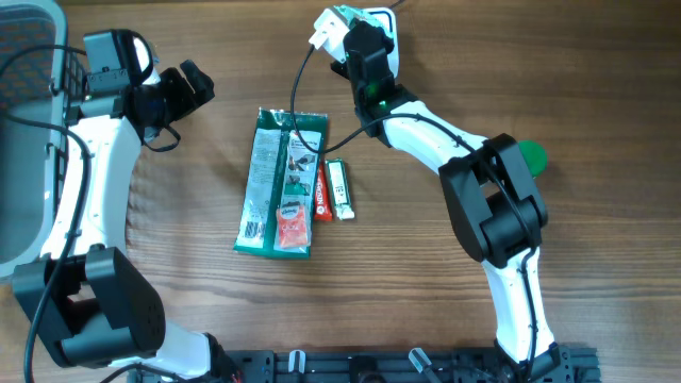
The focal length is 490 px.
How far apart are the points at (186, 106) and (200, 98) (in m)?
0.027
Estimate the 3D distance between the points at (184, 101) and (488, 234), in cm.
47.3
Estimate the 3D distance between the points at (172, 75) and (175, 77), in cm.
0.4
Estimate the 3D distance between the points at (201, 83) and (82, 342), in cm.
41.6
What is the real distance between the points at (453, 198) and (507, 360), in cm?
29.8
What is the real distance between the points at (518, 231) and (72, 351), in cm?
47.6
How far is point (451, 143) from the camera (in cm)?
58.9
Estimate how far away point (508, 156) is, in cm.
54.6
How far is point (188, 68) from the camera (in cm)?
73.7
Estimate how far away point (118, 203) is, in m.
0.497
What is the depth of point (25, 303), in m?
0.422
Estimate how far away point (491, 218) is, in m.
0.552
